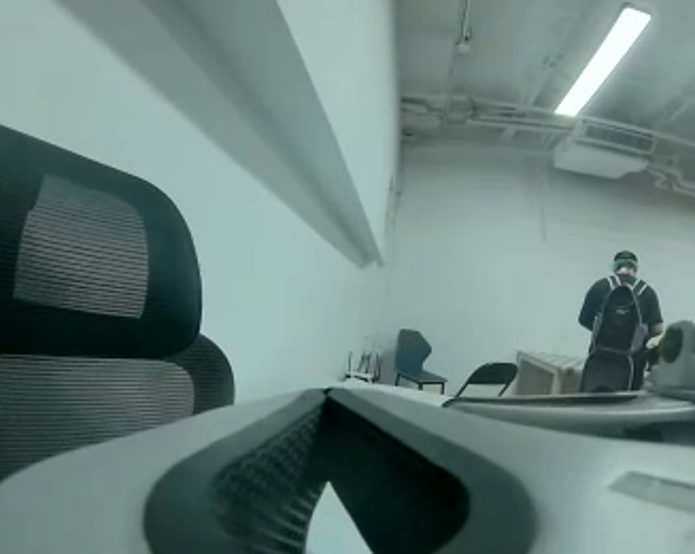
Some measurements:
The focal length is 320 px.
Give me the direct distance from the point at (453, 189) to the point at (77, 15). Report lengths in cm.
378.1

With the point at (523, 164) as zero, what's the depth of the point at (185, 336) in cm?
-319.1

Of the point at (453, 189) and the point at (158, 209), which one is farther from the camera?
point at (453, 189)

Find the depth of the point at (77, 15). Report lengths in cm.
21.8

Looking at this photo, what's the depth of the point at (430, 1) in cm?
181.4

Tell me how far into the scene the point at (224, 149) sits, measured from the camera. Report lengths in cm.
59.8

